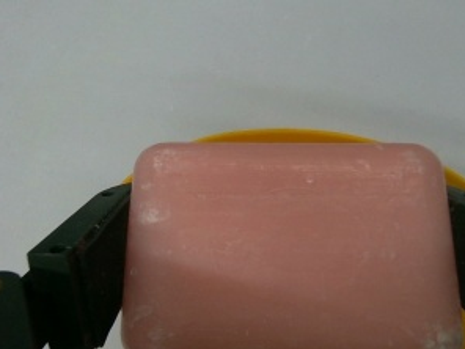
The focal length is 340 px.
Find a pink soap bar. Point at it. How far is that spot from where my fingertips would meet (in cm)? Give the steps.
Where the fingertips would meet: pixel (280, 208), depth ≈ 11.2 cm
Pink soap bar: pixel (289, 272), depth ≈ 7.3 cm
Forward = object depth - fingertip depth = 7.3 - 11.2 = -3.9 cm
Right of the fingertips ≈ -0.1 cm
Down from the fingertips ≈ 1.2 cm
Distance = √(forward² + right² + down²) = √((-3.9)² + (-0.1)² + 1.2²) = 4.1 cm
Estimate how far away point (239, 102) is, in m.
0.185
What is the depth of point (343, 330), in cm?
7.0
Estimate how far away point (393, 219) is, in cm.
7.6
